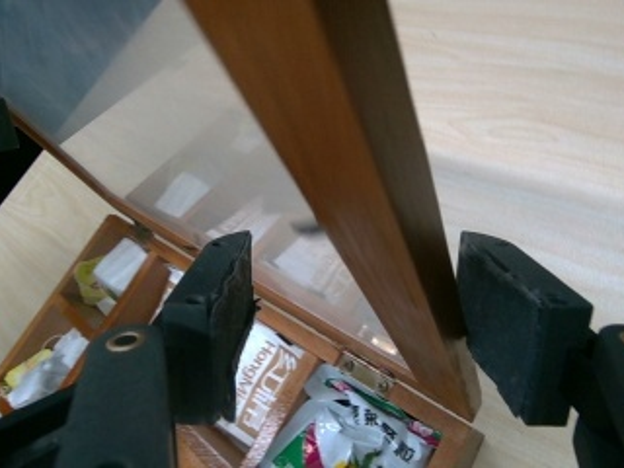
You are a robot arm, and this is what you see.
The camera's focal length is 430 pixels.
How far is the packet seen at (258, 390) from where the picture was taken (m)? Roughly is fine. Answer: I'd estimate 0.19 meters.
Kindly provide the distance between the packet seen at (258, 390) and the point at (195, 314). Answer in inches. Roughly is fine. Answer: 5 inches
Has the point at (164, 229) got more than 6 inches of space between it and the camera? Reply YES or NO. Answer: YES
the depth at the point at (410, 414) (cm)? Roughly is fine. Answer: Around 15 centimeters.
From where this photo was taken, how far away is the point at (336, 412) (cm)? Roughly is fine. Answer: Depth: 17 centimeters.
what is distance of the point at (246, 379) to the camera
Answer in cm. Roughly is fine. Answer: 20 centimeters.
